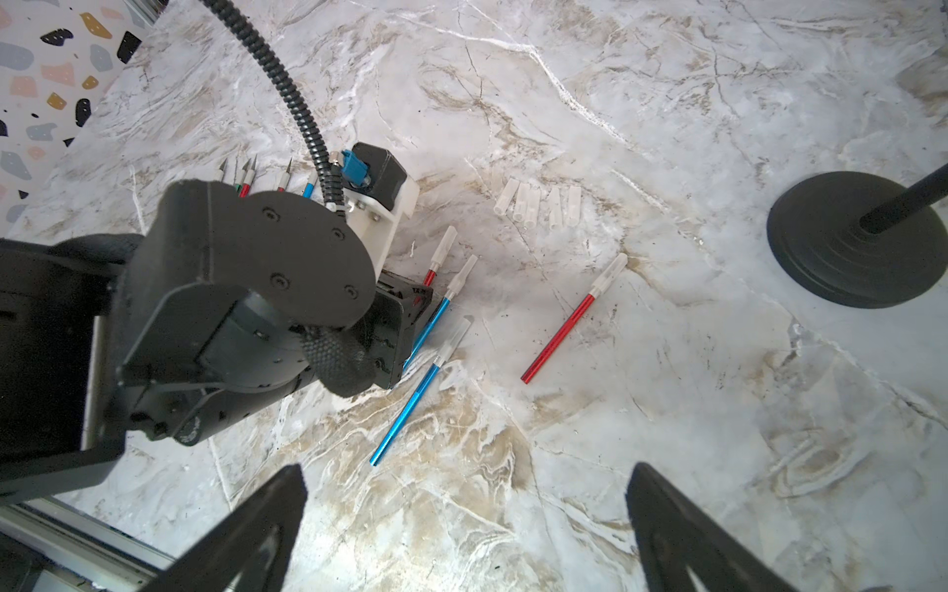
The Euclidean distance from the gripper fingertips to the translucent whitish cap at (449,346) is 8.2 inches.
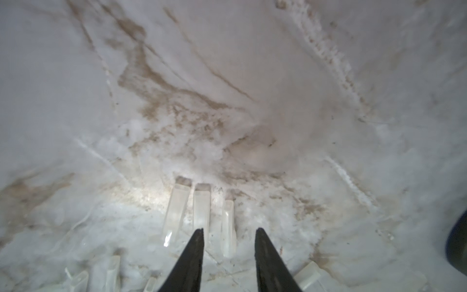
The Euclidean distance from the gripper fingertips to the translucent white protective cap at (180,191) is 1.8 inches.
